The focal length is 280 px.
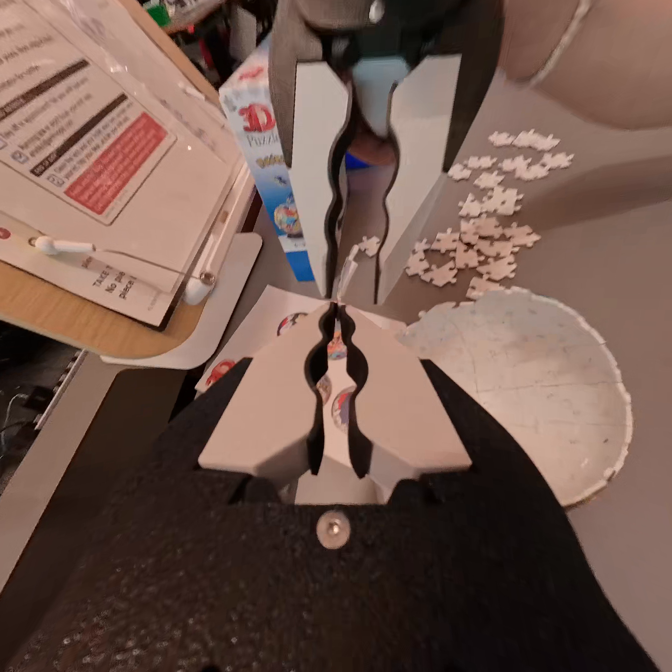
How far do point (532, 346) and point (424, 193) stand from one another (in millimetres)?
119

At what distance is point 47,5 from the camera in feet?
0.68

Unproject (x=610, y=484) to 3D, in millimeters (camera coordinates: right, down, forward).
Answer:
(186, 101, 191)

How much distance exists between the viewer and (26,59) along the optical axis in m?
0.18

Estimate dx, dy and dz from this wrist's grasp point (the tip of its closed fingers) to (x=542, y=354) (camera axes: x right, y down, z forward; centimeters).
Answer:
(12.5, 2.6, 1.9)

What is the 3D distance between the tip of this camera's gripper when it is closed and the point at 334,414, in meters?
0.14

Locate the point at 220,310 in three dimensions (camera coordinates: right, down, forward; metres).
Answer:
(-0.145, -0.032, 0.352)

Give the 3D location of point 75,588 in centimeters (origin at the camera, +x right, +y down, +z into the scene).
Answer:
(-4.1, 4.0, 4.4)

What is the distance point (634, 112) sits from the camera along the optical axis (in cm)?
22.4

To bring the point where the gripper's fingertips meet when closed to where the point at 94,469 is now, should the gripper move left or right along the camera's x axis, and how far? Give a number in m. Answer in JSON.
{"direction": "left", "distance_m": 0.234}

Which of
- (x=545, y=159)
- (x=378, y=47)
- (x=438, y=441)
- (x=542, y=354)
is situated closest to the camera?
(x=438, y=441)

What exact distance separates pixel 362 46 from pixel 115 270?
0.19m

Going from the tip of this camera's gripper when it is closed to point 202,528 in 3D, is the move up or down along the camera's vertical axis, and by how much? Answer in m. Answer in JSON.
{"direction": "down", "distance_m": 0.048}

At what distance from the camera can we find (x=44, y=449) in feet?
0.97

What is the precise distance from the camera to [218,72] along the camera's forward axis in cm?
296.5

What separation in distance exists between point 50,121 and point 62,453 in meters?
0.30

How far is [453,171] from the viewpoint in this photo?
410 mm

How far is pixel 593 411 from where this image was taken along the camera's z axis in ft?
0.48

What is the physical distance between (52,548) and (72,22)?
0.43 m

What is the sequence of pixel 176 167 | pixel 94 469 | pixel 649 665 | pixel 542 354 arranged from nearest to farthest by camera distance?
pixel 649 665, pixel 542 354, pixel 176 167, pixel 94 469

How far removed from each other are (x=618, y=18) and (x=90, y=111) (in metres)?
0.36

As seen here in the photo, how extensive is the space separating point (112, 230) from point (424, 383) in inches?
9.10

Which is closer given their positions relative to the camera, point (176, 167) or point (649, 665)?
point (649, 665)

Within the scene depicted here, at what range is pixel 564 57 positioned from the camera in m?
0.19

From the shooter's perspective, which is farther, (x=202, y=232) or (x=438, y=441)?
(x=202, y=232)

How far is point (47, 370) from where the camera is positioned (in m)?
1.44
